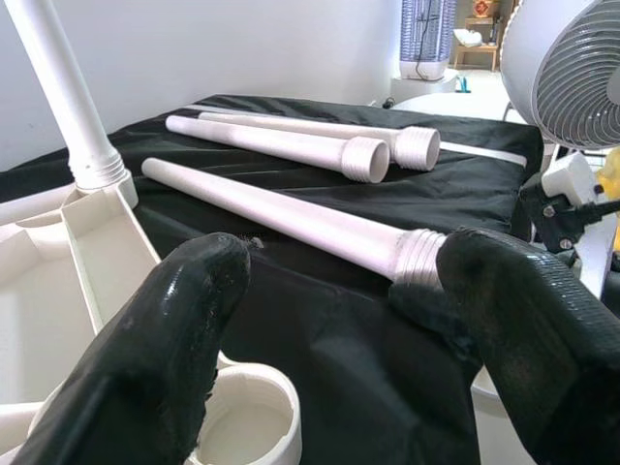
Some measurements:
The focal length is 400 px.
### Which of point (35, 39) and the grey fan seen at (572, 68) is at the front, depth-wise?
Point (35, 39)

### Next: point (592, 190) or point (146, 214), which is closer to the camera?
Point (592, 190)

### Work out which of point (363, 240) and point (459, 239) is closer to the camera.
Point (459, 239)

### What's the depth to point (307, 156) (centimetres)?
44.7 cm

